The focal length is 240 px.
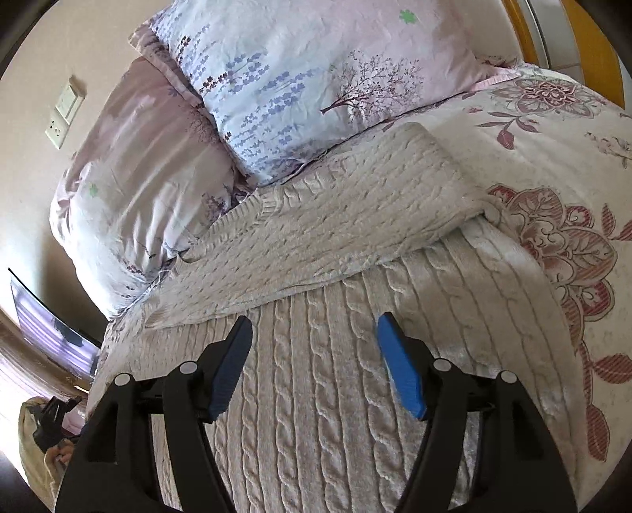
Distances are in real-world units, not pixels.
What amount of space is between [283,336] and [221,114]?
291mm

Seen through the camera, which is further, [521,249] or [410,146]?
[410,146]

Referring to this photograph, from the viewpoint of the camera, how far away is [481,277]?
0.360 feet

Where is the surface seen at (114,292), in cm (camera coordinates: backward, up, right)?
(-37.3, -7.2, -41.4)

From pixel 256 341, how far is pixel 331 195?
147 mm

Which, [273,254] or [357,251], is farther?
[273,254]

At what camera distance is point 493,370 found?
79 mm

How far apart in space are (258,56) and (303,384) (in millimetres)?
338

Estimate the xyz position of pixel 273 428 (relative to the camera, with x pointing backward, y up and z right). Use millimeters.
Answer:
(-118, -102, -26)

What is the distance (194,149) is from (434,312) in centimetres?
35.3

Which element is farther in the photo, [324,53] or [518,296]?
[324,53]

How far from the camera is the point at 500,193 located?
0.459ft

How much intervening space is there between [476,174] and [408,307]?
134 mm

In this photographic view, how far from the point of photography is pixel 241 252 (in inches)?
10.20

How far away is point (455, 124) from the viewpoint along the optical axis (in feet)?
0.706

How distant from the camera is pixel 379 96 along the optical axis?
24.9cm

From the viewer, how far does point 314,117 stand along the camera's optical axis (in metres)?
0.270

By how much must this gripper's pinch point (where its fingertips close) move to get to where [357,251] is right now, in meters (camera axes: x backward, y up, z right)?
(-0.034, 0.040, 0.027)

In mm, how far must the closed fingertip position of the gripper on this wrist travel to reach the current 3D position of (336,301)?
30

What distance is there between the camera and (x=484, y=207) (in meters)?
0.122

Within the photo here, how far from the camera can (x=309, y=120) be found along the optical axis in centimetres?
27.3

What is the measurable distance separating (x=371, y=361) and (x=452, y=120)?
272 mm

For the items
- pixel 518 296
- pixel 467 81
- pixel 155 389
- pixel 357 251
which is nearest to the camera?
pixel 155 389

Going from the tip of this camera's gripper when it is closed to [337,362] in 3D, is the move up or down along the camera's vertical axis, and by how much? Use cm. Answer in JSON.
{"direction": "down", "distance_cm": 2.2}

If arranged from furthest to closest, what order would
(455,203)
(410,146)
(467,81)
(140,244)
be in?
(140,244)
(467,81)
(410,146)
(455,203)

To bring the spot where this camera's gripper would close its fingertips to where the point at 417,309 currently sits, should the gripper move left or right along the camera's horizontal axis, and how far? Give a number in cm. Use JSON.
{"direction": "right", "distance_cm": 5.3}

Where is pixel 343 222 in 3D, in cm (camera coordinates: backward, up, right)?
(-19.4, 2.8, 2.2)
